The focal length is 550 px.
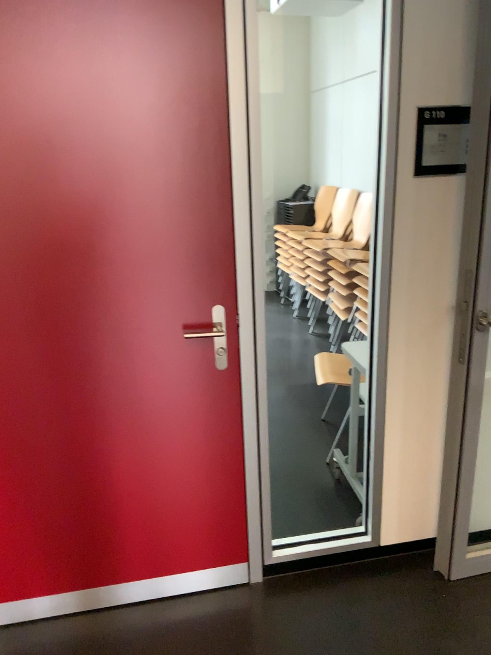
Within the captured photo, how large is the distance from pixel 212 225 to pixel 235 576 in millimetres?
1344

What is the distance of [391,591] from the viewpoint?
80.7 inches

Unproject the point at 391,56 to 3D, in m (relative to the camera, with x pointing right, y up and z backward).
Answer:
(0.45, 0.81, -1.66)

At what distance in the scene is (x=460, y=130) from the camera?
174 centimetres

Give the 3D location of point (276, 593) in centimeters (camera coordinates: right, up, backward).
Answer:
(12, -103, -205)

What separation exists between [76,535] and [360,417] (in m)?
1.15

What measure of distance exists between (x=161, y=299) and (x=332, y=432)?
1710mm

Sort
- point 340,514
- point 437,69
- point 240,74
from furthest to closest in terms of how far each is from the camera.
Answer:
point 340,514, point 437,69, point 240,74

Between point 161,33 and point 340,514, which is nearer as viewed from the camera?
point 161,33

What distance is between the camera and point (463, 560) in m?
2.07

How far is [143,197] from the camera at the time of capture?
1632 mm

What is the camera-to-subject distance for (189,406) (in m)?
1.87

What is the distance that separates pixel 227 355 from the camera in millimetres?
1837

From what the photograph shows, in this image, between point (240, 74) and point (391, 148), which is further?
point (391, 148)

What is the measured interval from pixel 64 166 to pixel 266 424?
7.05 feet

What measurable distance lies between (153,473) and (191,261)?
30.0 inches

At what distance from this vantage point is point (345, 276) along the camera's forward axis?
3.65 metres

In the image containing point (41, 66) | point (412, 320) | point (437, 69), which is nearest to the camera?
point (41, 66)

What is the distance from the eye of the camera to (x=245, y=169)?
1.66 metres

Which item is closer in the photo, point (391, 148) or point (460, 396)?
point (391, 148)

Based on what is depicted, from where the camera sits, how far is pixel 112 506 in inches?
75.5

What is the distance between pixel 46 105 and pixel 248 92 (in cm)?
57

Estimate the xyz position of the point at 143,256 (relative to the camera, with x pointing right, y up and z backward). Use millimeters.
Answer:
(-313, 199, -1685)
